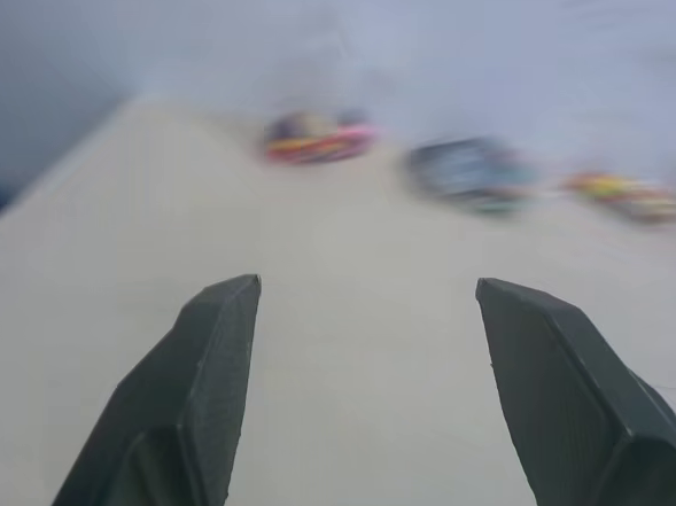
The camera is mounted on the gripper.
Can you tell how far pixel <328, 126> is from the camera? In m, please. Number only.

0.619

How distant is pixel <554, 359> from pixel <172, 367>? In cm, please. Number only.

5.7

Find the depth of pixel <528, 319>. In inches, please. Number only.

3.1

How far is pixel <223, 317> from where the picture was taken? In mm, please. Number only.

75

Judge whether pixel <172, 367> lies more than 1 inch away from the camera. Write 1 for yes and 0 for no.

1

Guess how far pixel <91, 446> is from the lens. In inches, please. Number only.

2.2

